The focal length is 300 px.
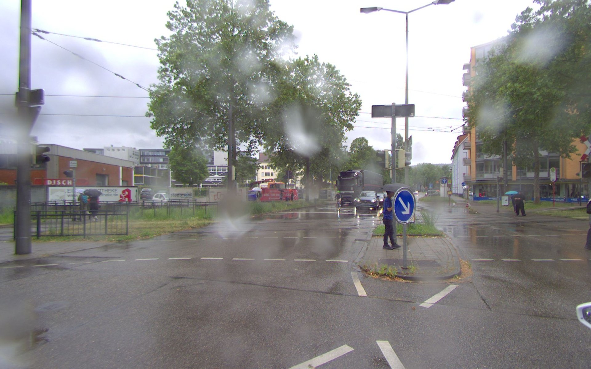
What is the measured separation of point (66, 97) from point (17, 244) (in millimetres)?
12057

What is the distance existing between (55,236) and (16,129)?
4177mm

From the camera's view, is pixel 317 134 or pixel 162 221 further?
pixel 317 134

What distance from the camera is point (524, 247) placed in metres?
8.28

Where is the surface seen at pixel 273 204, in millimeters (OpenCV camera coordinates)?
(-2138, 1472, 26210)

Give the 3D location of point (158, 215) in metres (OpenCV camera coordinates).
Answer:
(-8.00, 1.57, 17.48)

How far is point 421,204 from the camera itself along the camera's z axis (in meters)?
5.83

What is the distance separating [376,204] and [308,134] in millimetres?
28932

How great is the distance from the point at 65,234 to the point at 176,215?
22.6ft

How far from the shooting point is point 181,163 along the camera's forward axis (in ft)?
172

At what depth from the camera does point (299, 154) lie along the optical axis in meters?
38.3

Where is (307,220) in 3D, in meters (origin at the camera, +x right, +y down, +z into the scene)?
(0.54, 1.70, 15.77)

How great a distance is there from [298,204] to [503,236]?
17.6 m

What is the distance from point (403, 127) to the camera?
11.7 meters

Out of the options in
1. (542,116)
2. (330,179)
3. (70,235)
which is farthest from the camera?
(330,179)

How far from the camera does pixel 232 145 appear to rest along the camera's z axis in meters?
24.6

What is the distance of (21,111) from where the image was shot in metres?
8.02

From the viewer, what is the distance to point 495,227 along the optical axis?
24721 mm

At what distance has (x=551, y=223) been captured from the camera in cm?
1432

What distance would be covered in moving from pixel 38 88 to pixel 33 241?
4590 millimetres

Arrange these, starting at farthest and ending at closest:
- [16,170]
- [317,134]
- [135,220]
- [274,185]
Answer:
[274,185] > [317,134] > [135,220] > [16,170]

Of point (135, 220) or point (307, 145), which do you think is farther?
point (307, 145)
